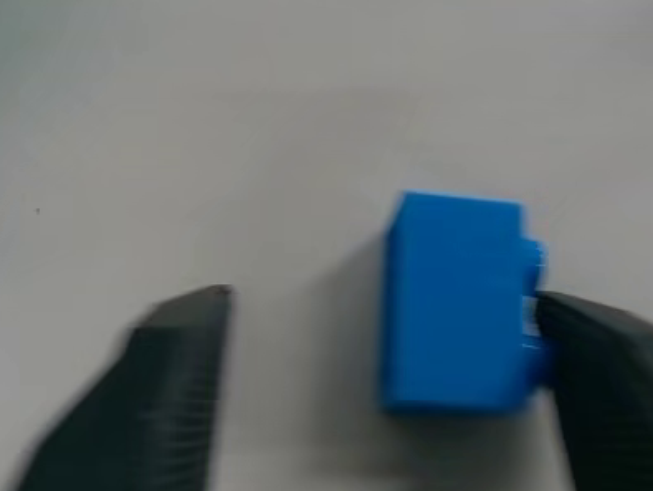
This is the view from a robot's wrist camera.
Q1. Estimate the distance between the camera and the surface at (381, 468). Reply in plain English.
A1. That's 10 centimeters.

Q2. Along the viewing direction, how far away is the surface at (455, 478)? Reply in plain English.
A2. Around 10 centimeters.

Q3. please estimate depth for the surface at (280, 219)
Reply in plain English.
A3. I'd estimate 12 centimeters.

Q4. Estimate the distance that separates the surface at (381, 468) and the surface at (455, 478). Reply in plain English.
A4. approx 1 centimeter

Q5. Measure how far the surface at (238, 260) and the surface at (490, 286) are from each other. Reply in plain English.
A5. They're about 4 centimeters apart.

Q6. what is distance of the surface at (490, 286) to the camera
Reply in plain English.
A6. The depth is 10 centimeters.

